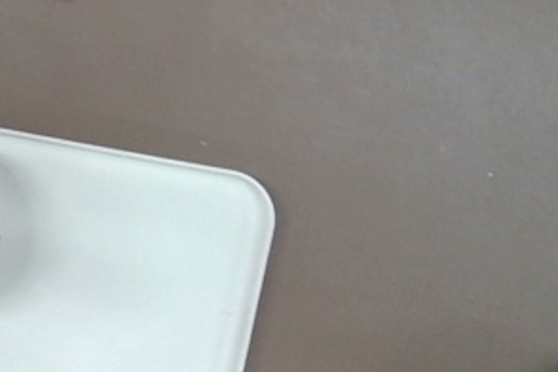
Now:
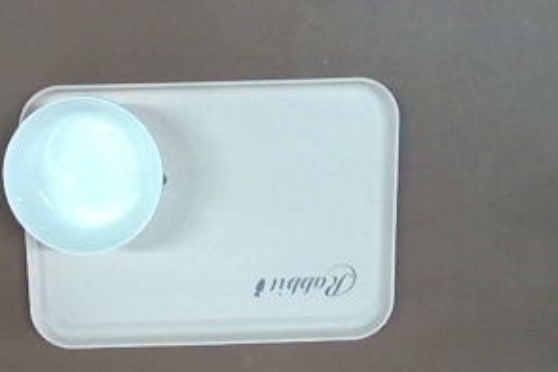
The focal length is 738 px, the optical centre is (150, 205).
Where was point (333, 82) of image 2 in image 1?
[207, 169]
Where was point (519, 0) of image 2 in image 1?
[437, 122]
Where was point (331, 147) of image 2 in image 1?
[191, 242]
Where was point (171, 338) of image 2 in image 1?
out of view
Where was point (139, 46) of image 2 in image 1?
out of view
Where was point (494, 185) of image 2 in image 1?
[371, 323]
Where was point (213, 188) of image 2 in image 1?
[48, 260]
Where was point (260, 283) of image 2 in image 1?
out of view
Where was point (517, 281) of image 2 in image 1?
out of view
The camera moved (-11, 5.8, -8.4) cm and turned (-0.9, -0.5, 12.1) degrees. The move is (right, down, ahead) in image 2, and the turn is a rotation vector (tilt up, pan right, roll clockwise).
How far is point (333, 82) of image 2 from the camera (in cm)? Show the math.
Match in image 1: (207, 169)
Lens distortion: small
Corrected for the turn = (207, 169) rotated by (0.9, 0.5, -12.1) degrees = (203, 146)
Parallax in x = 203 - 333 = -130 px
Pixels from centre = 203 - 150 = 53 px
Depth = (focal length * move right - pixels from centre * move ahead) / parallax = (738 * (-11) - 53 * (-8.4)) / (-130) = (-8118 - (-445.2)) / (-130) = -7672.8 / (-130) = 59.0 cm
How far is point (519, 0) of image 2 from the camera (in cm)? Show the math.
Match in image 1: (437, 122)
Lens distortion: small
Corrected for the turn = (437, 122) rotated by (0.9, 0.5, -12.1) degrees = (420, 51)
Parallax in x = 420 - 519 = -99 px
Pixels from centre = 420 - 150 = 270 px
Depth = (focal length * move right - pixels from centre * move ahead) / parallax = (738 * (-11) - 270 * (-8.4)) / (-99) = (-8118 - (-2268)) / (-99) = -5850 / (-99) = 59.1 cm
